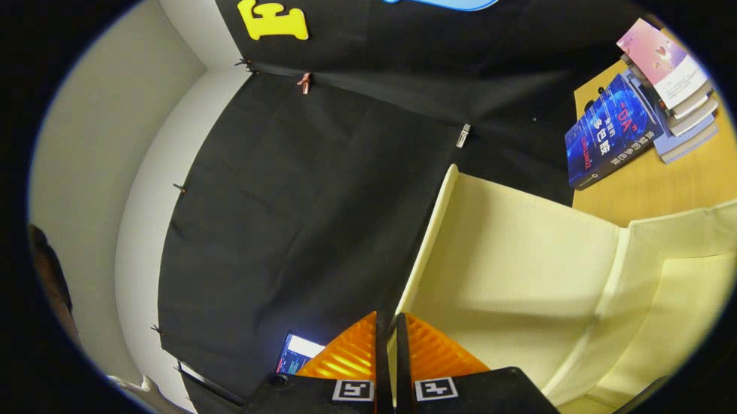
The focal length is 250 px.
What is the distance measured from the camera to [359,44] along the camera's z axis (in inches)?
26.72

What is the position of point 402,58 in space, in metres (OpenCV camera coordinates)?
(0.102, -0.585, 0.695)

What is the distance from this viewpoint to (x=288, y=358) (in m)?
0.698

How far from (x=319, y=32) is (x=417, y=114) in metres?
0.540

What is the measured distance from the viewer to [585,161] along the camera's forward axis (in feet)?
1.105

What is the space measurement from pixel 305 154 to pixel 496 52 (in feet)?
2.610

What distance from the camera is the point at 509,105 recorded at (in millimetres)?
677

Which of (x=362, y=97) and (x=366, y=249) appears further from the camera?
(x=362, y=97)

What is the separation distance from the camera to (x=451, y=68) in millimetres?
661

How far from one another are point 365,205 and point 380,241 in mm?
150

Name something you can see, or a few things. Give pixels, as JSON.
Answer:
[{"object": "cream storage box lid", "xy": [527, 255]}, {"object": "table", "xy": [657, 191]}]

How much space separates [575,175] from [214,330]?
141.9cm

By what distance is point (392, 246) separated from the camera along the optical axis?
81.4 cm

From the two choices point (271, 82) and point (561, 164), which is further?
point (271, 82)

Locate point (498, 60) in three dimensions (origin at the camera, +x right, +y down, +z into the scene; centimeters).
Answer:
(37.0, -50.8, 53.5)

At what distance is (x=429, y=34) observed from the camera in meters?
0.535

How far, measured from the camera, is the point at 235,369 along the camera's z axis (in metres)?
0.778
